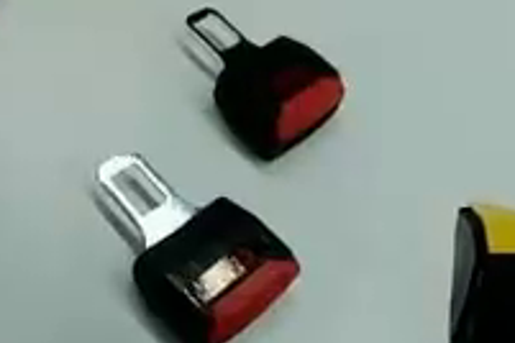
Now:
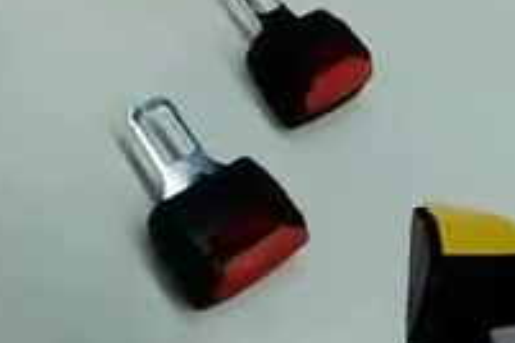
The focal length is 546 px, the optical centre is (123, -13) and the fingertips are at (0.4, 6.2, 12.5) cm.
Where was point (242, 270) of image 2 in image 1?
[235, 310]
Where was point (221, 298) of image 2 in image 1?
[219, 341]
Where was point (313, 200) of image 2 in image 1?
[299, 232]
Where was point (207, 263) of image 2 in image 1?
[198, 307]
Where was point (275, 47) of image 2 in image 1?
[239, 82]
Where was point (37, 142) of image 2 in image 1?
[10, 209]
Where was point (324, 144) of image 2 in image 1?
[304, 171]
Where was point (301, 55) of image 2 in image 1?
[267, 85]
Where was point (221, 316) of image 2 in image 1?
out of view
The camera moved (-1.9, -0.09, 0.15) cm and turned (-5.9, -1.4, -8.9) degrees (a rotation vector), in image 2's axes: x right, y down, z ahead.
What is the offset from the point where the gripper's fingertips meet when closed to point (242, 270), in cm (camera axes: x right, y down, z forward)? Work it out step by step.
In image 1: (235, 310)
Lens distortion: too large to triangulate
Estimated depth ~ 18.5 cm
Right of the camera ~ 4.6 cm
Down from the camera ~ 10.8 cm
From the fingertips = (right, down, depth) - fingertips = (4.6, 10.8, 18.5) - (0.4, 6.2, 12.5) = (4.2, 4.6, 6.0) cm
Between the fingers? no
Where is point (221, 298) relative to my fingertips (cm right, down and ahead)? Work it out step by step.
In image 1: (219, 341)
Lens distortion: too large to triangulate
Estimated depth ~ 18.4 cm
Right of the camera ~ 3.8 cm
Down from the camera ~ 12.1 cm
From the fingertips = (right, down, depth) - fingertips = (3.8, 12.1, 18.4) - (0.4, 6.2, 12.5) = (3.4, 5.9, 5.9) cm
Between the fingers? no
